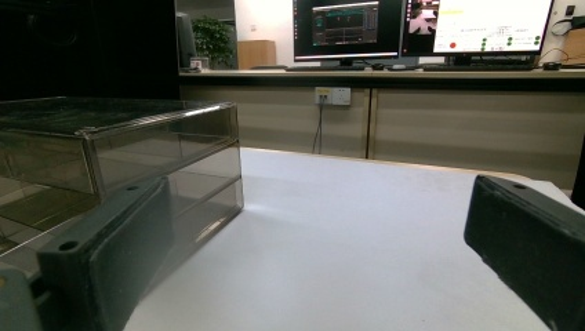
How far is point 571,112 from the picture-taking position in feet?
2.760

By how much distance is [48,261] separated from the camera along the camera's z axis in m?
0.052

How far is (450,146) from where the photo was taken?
0.969 metres

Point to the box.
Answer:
[116,159]

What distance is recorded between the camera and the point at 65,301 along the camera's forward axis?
5.4 cm

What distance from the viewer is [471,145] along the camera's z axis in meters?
0.949
